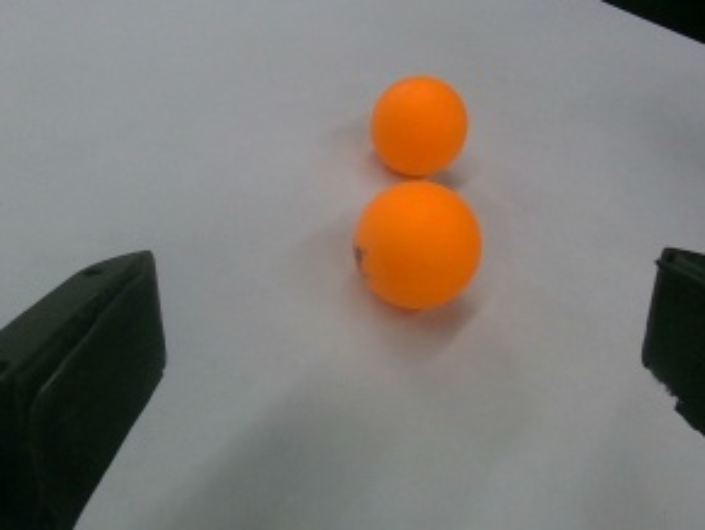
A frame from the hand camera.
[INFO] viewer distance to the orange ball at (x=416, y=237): 0.15 m
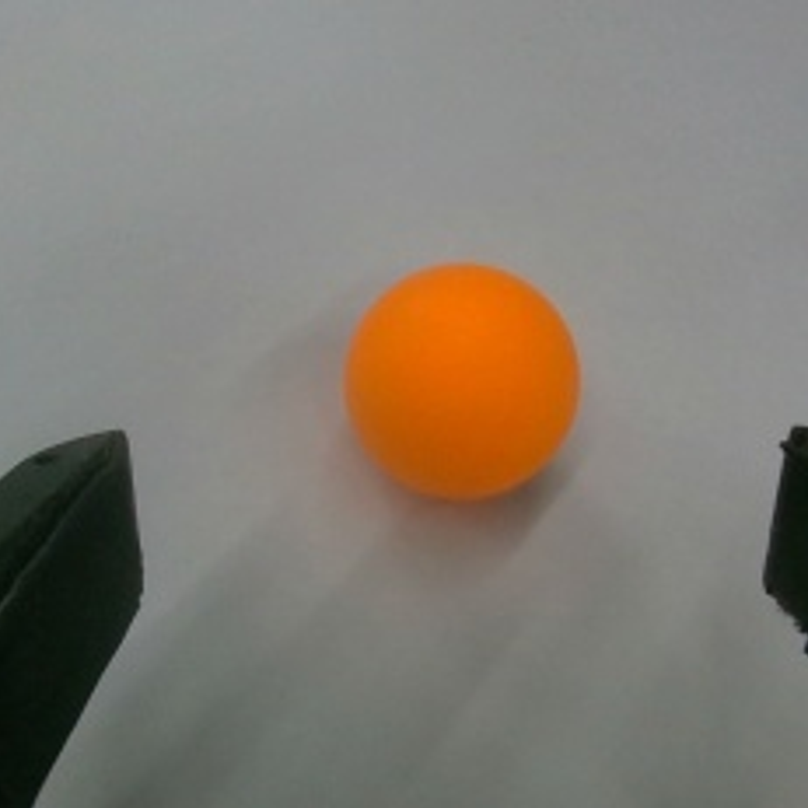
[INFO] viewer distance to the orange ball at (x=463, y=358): 0.11 m
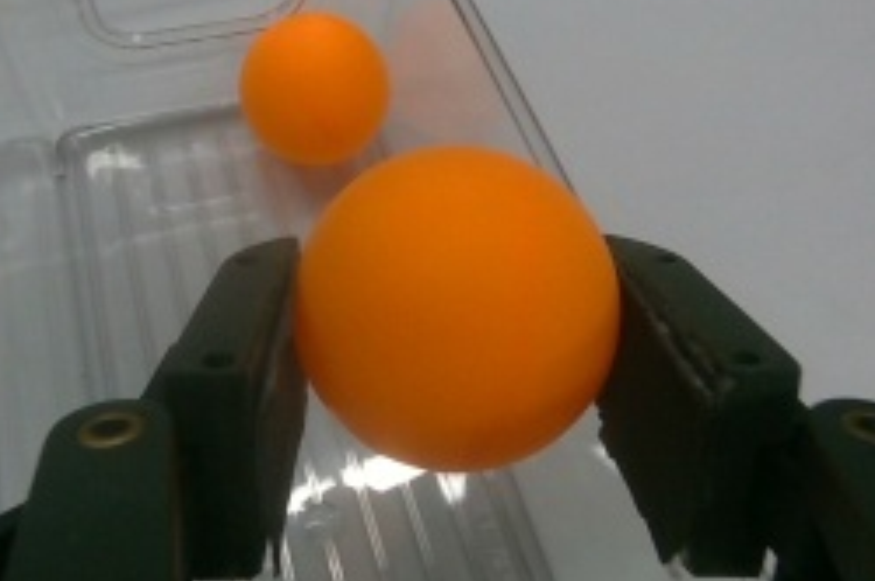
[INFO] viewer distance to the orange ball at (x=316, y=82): 0.19 m
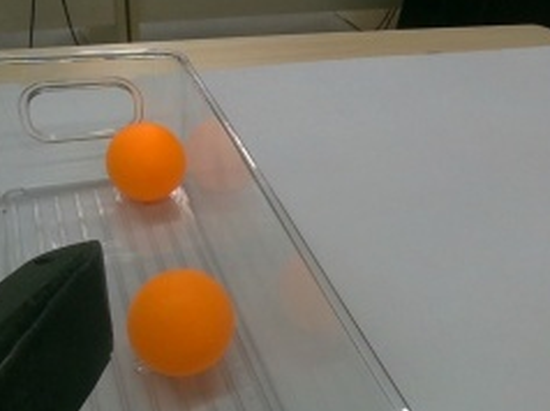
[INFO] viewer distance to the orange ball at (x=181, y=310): 0.18 m
